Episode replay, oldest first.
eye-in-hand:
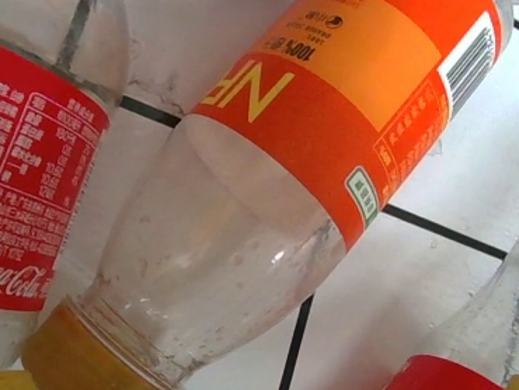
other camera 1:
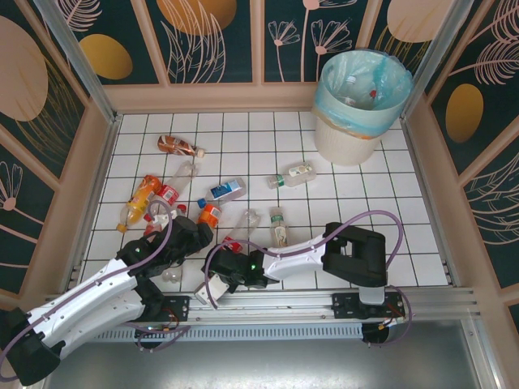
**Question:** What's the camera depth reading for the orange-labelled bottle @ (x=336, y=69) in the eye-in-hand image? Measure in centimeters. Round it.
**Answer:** 13

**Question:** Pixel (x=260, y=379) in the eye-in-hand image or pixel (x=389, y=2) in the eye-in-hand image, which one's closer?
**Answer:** pixel (x=389, y=2) in the eye-in-hand image

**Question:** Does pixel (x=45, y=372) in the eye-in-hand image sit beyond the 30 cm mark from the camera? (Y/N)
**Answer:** N

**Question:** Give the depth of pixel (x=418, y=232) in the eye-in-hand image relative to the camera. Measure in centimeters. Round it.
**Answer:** 21

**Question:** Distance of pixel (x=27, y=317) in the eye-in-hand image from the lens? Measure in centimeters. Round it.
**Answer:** 11

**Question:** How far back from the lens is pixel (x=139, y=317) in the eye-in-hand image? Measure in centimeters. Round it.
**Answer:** 13

